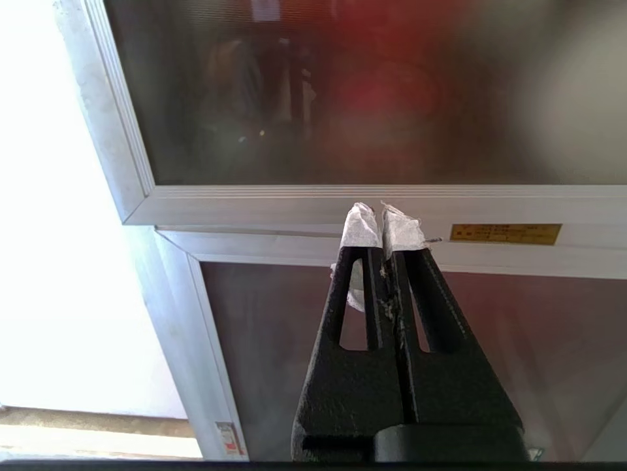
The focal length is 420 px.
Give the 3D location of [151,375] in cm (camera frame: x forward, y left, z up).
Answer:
(91.5, 34.4, -29.7)

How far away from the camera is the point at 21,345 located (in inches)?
35.53

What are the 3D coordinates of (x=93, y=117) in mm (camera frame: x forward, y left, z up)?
(327, 166, 89)

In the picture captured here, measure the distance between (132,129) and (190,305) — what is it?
0.604 feet

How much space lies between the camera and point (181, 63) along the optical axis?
0.314 metres

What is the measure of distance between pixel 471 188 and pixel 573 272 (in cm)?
12.9

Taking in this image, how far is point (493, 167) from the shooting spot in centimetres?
33.2

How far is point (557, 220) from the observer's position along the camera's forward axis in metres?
0.337

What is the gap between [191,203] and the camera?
14.38 inches

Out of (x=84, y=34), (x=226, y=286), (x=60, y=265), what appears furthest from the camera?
(x=60, y=265)

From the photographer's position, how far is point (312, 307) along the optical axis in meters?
0.424

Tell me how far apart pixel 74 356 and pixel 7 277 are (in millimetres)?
220

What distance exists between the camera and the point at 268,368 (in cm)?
49.1

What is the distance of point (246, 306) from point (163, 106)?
0.667ft

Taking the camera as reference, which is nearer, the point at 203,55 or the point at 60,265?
the point at 203,55

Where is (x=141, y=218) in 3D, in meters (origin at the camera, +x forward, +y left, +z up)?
(0.380, 0.151, 0.015)

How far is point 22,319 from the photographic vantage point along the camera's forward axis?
850mm

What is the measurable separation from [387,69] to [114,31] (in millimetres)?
194

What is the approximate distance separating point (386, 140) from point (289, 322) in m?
0.213

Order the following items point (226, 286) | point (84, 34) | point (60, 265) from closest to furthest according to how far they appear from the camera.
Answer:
point (84, 34) < point (226, 286) < point (60, 265)

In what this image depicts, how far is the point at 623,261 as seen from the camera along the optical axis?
0.349 metres

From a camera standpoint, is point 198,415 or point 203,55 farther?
point 198,415

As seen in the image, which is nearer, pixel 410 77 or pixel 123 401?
pixel 410 77
